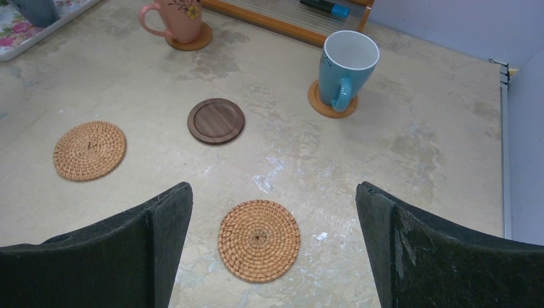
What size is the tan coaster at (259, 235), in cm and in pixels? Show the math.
Actual size ~ 10.5 cm
Endpoints: (259, 200), (259, 282)
Size in the image = 282 - 200 = 82 px
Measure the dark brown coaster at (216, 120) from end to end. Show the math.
Actual size ~ 8.9 cm
Endpoints: (187, 121), (244, 121)
Size in the image = 244 - 187 = 57 px
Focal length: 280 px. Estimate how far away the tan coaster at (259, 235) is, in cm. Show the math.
Depth = focal length * actual size / size in the image = 280 * 10.5 / 82 = 35.9 cm
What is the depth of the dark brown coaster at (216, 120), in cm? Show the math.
Depth = focal length * actual size / size in the image = 280 * 8.9 / 57 = 43.7 cm
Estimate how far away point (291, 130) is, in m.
0.457
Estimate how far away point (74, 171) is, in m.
0.387
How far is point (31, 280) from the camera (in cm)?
5.3
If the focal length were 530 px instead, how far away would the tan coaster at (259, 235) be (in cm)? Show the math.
Depth = focal length * actual size / size in the image = 530 * 10.5 / 82 = 67.9 cm
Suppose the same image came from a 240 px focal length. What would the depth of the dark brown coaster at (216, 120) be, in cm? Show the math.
Depth = focal length * actual size / size in the image = 240 * 8.9 / 57 = 37.5 cm
